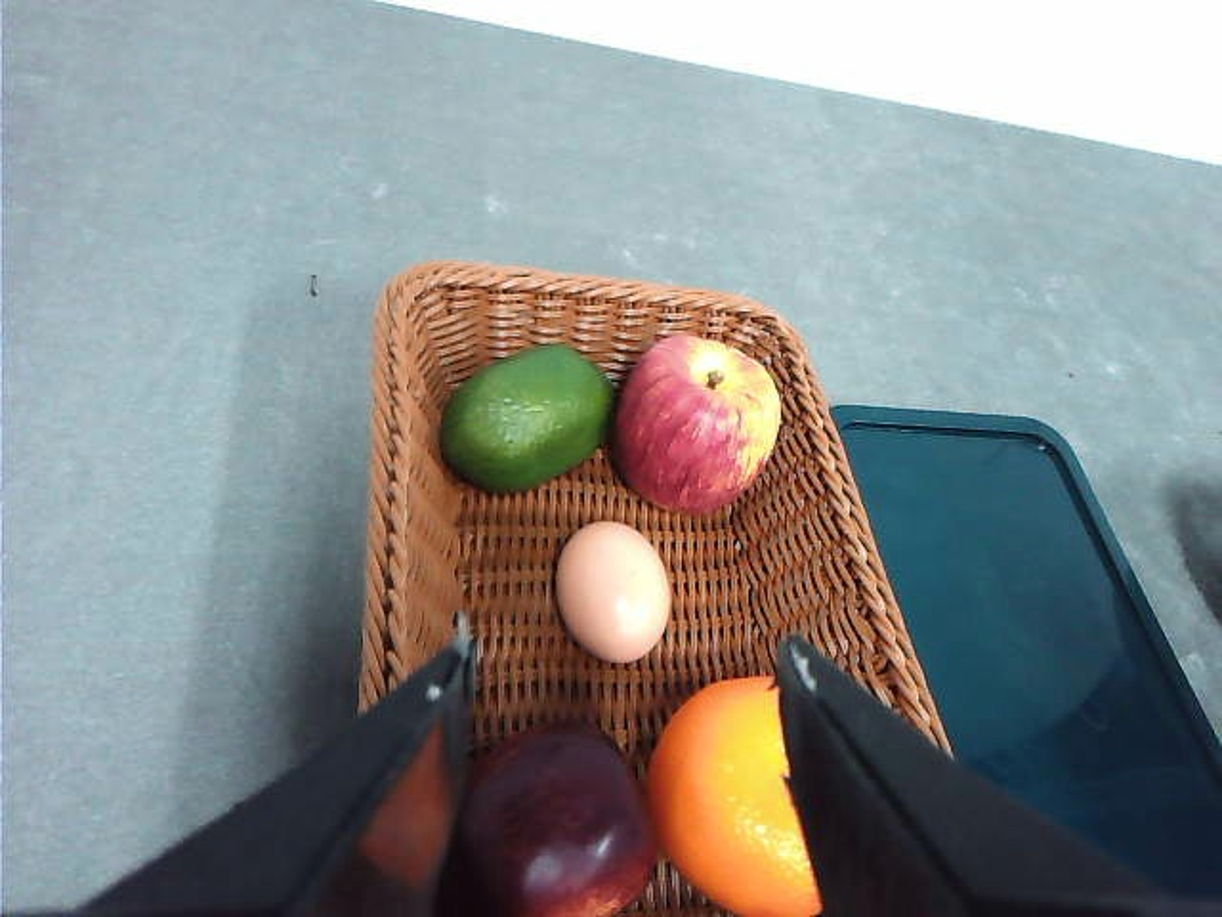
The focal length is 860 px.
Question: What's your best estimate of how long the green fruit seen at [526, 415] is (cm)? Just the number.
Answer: 7.7

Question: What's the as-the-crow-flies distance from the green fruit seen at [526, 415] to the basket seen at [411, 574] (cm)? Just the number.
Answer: 8.3

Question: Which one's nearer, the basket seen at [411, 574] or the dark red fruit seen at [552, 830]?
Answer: dark red fruit

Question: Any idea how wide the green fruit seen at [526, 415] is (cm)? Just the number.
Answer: 5.2

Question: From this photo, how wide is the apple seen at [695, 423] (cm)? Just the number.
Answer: 6.9

